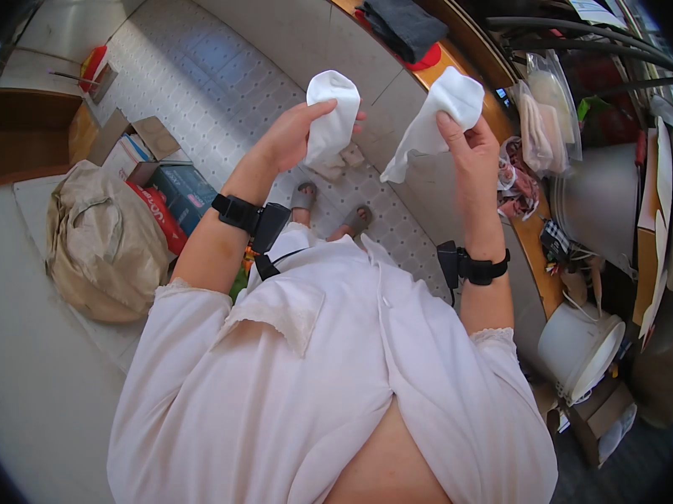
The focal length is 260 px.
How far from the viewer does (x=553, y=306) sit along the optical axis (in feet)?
1.842

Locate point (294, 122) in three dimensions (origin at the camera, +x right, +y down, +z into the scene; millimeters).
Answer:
(-54, -168, 303)

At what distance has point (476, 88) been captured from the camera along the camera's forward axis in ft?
0.722

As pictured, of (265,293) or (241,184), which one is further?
(241,184)

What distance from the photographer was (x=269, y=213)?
33.5 cm

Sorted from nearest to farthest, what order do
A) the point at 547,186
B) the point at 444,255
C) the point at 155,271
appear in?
1. the point at 444,255
2. the point at 547,186
3. the point at 155,271

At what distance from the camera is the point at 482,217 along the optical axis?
27.8 cm

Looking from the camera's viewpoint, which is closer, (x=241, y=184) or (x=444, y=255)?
(x=241, y=184)

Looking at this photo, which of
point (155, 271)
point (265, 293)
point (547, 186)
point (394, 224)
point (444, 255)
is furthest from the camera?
point (394, 224)

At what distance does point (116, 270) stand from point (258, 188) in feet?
1.820

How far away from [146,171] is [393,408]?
118.9 centimetres

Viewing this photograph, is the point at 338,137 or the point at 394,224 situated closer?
the point at 338,137

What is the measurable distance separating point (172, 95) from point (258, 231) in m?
1.448

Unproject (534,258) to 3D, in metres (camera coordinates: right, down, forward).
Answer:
(0.488, 0.016, 0.500)

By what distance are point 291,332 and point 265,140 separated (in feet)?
0.794

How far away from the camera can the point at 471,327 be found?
1.121 ft

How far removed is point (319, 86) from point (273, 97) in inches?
41.47

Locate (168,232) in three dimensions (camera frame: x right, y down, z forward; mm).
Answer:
(-646, -75, 841)

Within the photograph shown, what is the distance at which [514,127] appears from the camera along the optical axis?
0.423 meters

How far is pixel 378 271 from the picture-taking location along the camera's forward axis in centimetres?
32.8

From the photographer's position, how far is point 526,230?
47.6cm

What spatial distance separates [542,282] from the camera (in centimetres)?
52.5

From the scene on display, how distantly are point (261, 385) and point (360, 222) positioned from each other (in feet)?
4.012
